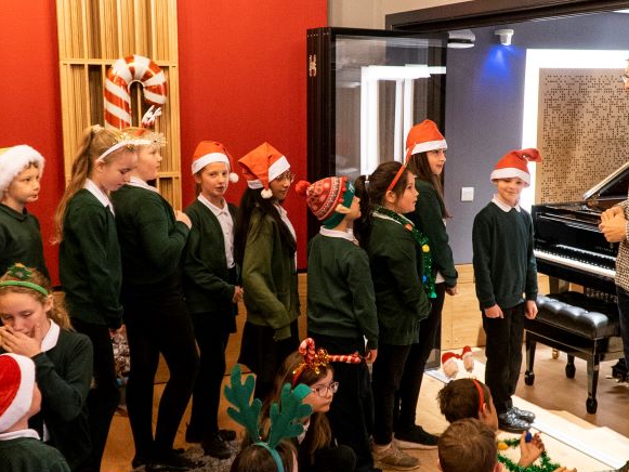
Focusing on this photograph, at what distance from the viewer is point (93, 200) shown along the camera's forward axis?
325cm

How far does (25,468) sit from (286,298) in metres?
1.77

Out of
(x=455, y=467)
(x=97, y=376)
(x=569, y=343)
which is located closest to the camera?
(x=455, y=467)

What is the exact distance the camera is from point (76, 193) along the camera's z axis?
3.29 metres

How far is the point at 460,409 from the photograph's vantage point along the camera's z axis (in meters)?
2.75

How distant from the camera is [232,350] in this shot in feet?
16.9

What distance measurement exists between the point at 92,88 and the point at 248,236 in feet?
5.30

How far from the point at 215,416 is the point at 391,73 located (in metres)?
2.38

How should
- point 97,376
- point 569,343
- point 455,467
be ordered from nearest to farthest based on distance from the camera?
point 455,467 → point 97,376 → point 569,343

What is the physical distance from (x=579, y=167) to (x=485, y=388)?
4098mm

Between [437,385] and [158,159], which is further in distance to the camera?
[437,385]

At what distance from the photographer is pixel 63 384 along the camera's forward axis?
2512mm

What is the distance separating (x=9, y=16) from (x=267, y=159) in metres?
1.83

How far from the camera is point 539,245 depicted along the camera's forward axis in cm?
537

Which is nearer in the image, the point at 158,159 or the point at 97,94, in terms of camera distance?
the point at 158,159

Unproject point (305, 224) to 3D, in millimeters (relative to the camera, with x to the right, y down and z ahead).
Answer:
(-54, -72, 5432)

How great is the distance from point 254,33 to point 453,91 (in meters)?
1.48

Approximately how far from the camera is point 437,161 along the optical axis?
4.15 m

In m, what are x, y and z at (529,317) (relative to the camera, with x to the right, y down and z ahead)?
(1.09, 0.41, 4.30)

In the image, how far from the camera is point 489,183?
604 cm

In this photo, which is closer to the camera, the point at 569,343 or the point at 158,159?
the point at 158,159

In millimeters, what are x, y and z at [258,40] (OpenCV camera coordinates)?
(-336, -1170, 5162)

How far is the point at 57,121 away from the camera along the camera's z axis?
4764 mm
